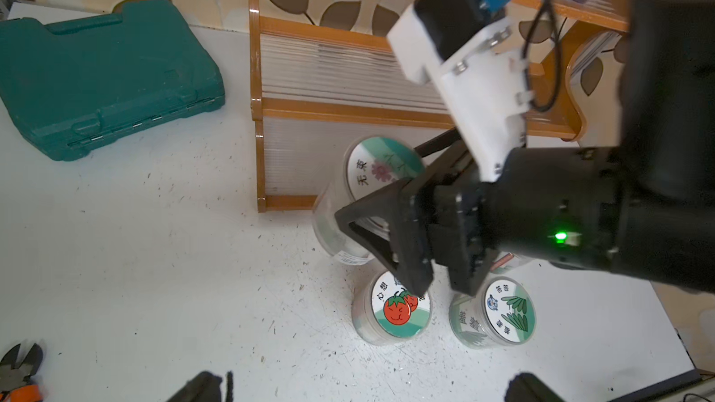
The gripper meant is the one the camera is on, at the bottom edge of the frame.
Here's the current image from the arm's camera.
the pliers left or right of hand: Left.
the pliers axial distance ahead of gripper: 5.0 inches.
